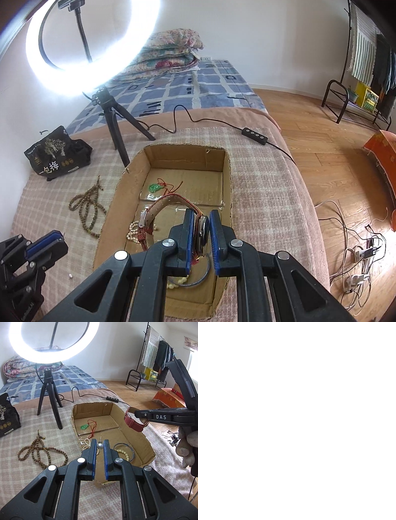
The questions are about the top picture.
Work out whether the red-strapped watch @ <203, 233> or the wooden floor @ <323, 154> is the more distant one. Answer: wooden floor
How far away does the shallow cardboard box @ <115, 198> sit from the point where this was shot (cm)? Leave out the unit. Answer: 21.6
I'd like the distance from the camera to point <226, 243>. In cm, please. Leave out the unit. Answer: 7.6
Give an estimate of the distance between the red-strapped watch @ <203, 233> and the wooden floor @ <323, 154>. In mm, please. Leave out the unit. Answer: 1058
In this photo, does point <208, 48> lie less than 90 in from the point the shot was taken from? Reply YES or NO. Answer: YES
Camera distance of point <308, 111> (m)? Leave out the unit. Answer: 1.139
